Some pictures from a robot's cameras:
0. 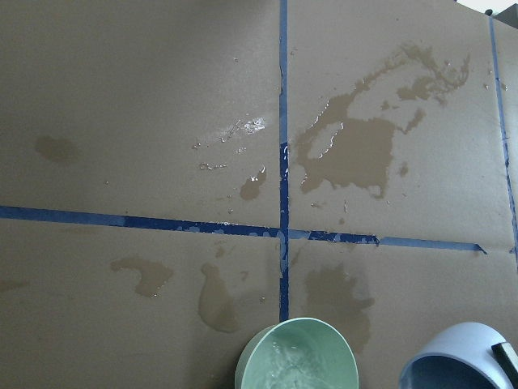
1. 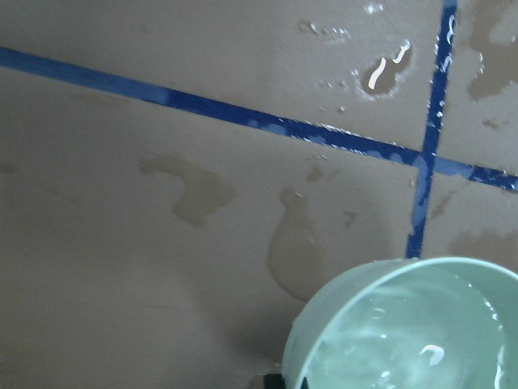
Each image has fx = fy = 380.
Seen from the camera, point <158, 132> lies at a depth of 20.5 cm.
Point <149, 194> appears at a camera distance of 20.4 cm.
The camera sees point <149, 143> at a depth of 20.4 cm.
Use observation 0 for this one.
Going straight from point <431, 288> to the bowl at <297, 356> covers 20.7 cm.
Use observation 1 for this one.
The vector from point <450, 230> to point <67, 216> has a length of 22.3 cm.
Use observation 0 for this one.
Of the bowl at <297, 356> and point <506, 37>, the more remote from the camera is point <506, 37>.
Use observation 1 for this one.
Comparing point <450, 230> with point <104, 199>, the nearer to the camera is point <104, 199>.
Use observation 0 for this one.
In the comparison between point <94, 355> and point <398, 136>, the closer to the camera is point <94, 355>.
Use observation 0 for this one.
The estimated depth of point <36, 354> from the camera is 29.2 cm.
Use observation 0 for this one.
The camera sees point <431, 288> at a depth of 47.2 cm.
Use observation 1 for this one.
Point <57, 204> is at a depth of 19.6 cm.
